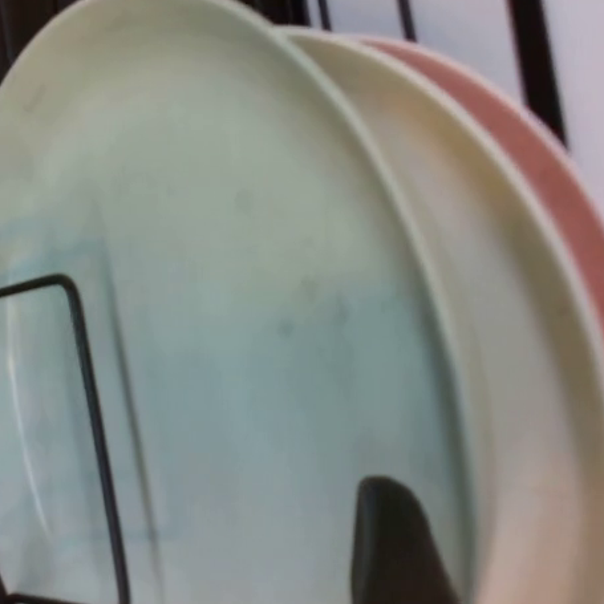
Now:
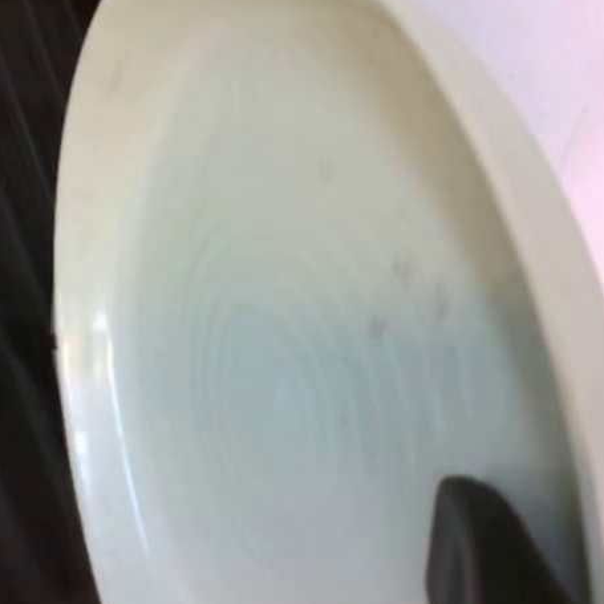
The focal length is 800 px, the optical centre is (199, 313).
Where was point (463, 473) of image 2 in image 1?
moved
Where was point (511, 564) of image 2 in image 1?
on the gripper
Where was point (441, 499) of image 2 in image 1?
on the gripper
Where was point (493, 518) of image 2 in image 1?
on the gripper
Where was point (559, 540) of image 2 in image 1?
on the gripper
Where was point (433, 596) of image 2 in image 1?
on the gripper
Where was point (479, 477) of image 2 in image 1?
moved
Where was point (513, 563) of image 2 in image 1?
on the gripper
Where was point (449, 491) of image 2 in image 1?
on the gripper
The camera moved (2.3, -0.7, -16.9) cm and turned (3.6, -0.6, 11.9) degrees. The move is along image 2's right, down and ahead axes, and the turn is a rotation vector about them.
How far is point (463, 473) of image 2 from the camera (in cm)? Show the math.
Match in image 1: it moved, so can't triangulate
Depth by eye ≈ 12.9 cm
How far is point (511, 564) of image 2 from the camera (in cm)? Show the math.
Match in image 1: it moves with the camera, so can't triangulate
Depth by eye ≈ 8.8 cm
